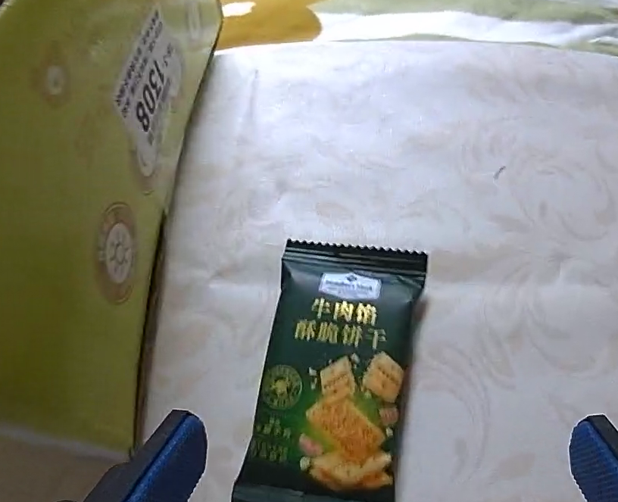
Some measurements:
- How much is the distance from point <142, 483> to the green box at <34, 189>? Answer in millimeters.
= 74
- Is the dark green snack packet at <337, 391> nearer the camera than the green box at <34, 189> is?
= Nope.
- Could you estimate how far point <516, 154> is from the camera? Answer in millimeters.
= 192
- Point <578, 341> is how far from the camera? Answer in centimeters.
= 14.6
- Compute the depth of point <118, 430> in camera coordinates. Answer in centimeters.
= 14.0
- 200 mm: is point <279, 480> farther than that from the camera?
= Nope.
